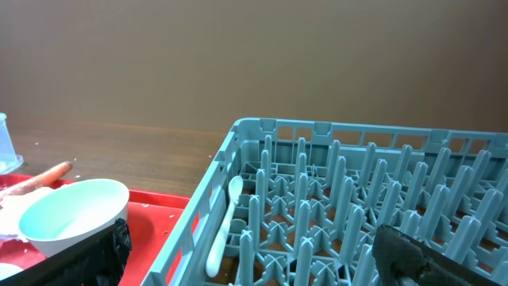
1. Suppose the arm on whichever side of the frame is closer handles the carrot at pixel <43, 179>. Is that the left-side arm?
yes
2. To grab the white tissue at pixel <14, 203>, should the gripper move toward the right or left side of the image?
left
